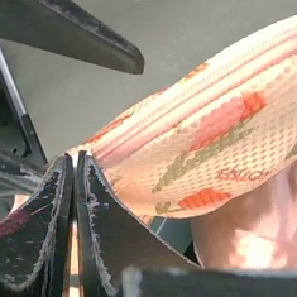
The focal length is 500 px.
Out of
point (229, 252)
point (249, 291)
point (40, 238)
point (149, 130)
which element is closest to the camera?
point (249, 291)

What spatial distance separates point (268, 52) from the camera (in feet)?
0.49

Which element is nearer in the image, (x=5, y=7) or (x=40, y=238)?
(x=40, y=238)

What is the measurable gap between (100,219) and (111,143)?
2.36 inches

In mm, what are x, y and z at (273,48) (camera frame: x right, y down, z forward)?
(37, -30, 150)

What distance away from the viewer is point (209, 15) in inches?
19.08

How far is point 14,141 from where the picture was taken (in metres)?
0.55

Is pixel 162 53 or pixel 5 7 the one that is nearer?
pixel 5 7

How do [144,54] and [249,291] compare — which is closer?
[249,291]

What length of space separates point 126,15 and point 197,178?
388 mm

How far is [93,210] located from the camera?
100 mm

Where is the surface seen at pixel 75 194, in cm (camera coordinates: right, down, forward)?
(-1.7, 1.0, 11.4)

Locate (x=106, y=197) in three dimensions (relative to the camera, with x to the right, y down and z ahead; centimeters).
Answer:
(-0.9, 1.0, 10.8)

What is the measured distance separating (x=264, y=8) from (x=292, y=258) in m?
0.25

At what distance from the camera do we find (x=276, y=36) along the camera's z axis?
152 mm

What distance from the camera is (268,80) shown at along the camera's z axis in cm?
15.0

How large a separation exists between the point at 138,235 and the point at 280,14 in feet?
1.34

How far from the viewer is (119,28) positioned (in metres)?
0.53

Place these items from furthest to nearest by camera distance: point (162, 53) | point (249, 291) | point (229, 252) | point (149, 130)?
1. point (162, 53)
2. point (229, 252)
3. point (149, 130)
4. point (249, 291)

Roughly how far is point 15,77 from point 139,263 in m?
0.54

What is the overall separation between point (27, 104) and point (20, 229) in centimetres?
49.1

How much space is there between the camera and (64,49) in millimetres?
201

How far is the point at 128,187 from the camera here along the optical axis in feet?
0.54
